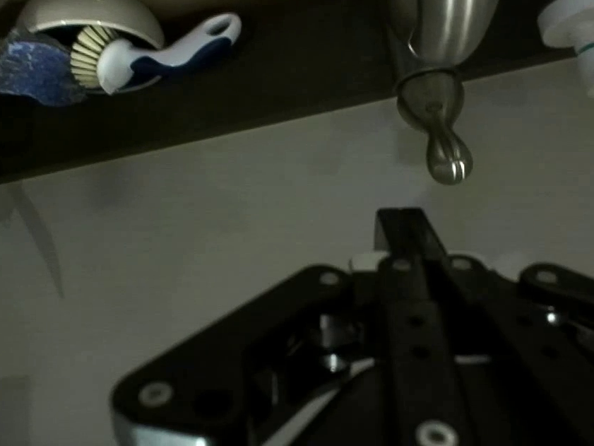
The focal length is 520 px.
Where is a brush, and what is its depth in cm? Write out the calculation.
Position in the image: (107, 59)
Edge pixels: (70, 62), (229, 48)
Span in pixels = sqrt((229 - 70)**2 + (62 - 48)**2) = 160 px
True span ~ 13.9 cm
Depth = focal length * true span / span in pixels = 520 * 13.9 / 160 = 45.2 cm
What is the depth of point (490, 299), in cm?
10.6
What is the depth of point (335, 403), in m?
0.086
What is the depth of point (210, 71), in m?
0.529
